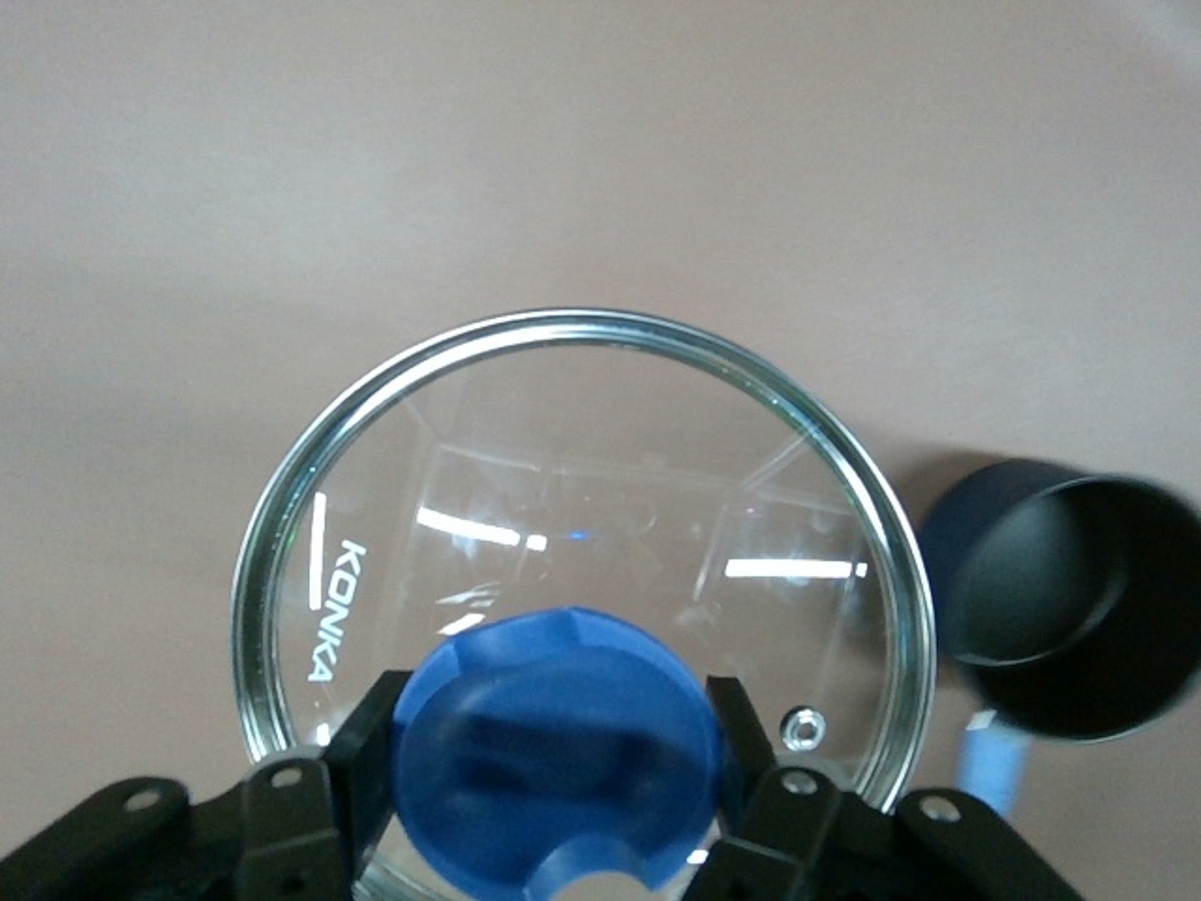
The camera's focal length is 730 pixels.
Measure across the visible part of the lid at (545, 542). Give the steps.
Real size ≈ 16.8 cm
Endpoints: (252, 520), (922, 572)
Apparent size = √((922 − 252)² + (572 − 520)²) = 672 px
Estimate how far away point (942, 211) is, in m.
0.470
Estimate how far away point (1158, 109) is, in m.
0.463
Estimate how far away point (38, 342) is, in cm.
47.2
